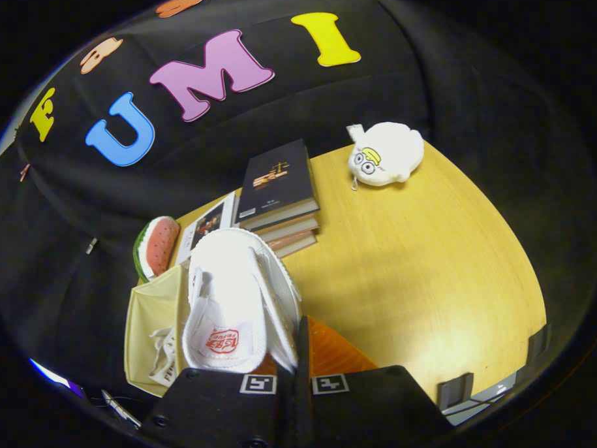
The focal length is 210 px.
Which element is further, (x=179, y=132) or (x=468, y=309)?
(x=179, y=132)

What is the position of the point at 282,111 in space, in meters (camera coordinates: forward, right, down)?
(0.654, -0.053, -0.454)

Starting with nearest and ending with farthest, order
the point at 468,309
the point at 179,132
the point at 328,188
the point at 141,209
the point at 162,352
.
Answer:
1. the point at 468,309
2. the point at 162,352
3. the point at 328,188
4. the point at 179,132
5. the point at 141,209

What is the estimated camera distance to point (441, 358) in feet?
0.664

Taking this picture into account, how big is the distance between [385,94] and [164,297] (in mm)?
1006

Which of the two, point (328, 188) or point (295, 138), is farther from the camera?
point (295, 138)

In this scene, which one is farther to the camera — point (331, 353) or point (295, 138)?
point (295, 138)

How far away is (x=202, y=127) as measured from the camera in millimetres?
645

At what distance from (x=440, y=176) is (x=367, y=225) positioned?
233 millimetres

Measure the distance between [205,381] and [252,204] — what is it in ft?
1.273

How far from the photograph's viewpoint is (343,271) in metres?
0.379

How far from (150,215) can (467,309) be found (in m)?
1.189

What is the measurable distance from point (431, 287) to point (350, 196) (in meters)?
0.296

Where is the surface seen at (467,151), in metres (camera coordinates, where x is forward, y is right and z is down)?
(0.633, 0.703, -0.361)

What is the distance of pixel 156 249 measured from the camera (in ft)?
2.000

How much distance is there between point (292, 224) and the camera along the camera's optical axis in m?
0.415

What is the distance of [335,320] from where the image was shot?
1.074 ft

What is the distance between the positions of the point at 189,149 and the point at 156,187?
260 mm

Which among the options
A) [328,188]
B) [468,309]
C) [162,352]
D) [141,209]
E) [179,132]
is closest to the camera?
[468,309]

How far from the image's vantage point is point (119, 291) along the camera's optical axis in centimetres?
87.5

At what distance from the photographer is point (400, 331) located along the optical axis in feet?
0.875

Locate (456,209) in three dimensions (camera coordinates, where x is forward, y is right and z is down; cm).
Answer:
(34.3, 31.5, -3.8)

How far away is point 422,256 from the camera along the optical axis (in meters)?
0.326
